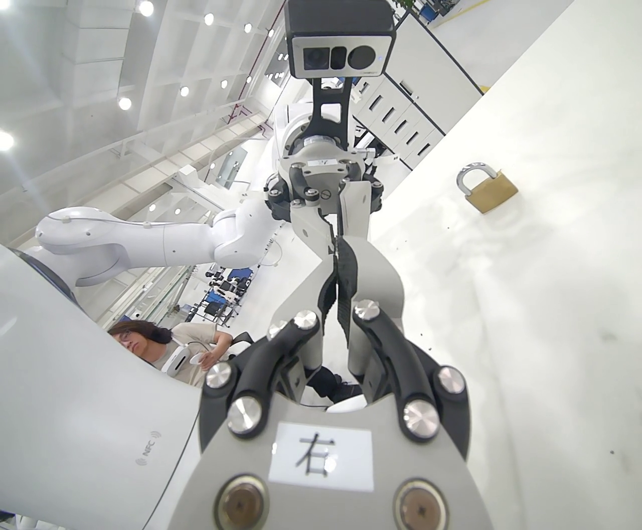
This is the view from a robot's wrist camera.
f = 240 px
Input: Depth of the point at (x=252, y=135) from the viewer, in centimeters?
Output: about 540.2 cm
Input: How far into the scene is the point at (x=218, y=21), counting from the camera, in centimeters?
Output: about 367.1 cm
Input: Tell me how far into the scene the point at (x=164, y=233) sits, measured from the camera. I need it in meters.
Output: about 0.437 m
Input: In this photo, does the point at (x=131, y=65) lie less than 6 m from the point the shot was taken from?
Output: yep
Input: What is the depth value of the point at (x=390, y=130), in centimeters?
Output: about 155.5 cm
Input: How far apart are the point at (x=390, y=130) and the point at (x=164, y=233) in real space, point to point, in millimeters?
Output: about 1528 mm
